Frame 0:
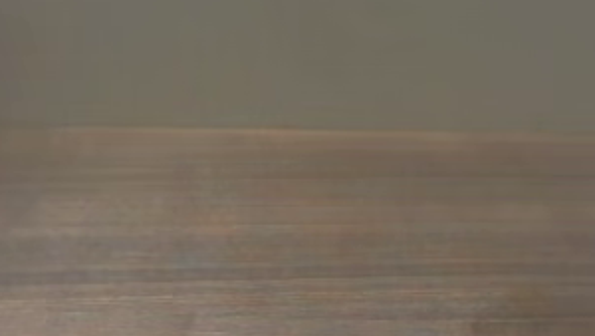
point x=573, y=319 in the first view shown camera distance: 0.368 m
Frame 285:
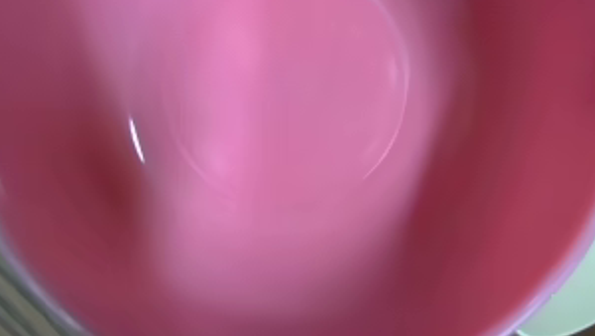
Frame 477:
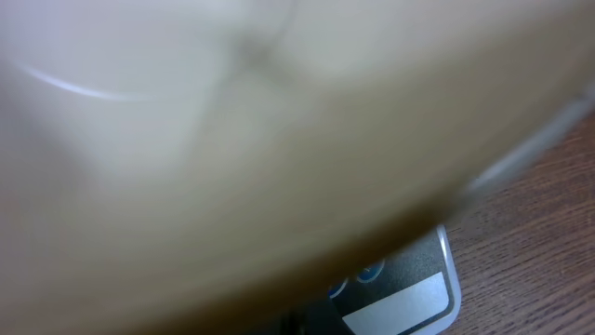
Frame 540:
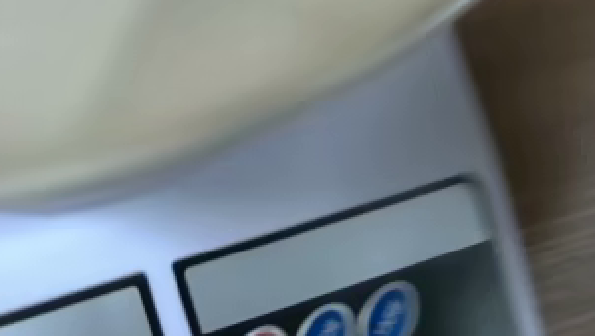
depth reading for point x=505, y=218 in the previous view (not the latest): 0.143 m
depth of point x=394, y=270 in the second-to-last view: 0.108 m
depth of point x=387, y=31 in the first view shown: 0.579 m
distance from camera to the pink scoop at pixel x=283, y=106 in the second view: 0.097 m
